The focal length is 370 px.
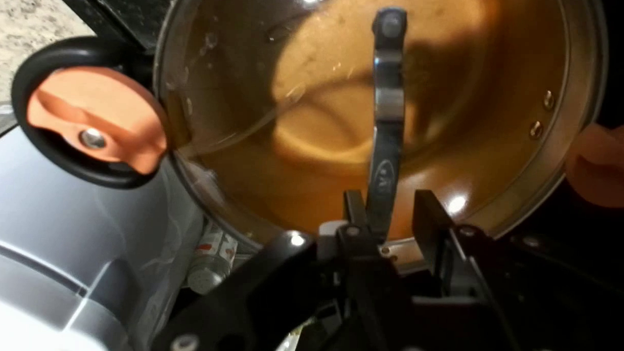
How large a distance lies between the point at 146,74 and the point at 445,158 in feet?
0.607

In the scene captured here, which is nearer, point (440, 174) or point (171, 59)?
point (171, 59)

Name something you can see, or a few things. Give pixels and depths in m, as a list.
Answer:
- orange handle (99, 119): 0.179 m

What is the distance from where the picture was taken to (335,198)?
250 millimetres

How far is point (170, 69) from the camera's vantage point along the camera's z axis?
181 millimetres

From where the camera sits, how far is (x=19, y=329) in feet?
0.764

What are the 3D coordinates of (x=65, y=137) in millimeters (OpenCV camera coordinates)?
(-120, -18, 184)

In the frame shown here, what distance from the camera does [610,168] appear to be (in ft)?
0.624

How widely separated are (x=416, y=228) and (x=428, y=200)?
1.8 cm

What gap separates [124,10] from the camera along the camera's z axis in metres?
0.303

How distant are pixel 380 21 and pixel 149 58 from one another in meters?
0.113

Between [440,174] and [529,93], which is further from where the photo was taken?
[440,174]

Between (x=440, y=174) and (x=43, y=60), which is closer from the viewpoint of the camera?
(x=43, y=60)

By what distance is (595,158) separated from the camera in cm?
18.8

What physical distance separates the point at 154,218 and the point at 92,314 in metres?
0.120

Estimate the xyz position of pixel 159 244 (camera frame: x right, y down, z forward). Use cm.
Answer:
(-14.5, 6.5, 35.9)

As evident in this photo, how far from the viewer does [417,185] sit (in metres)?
0.255

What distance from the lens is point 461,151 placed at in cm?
24.3
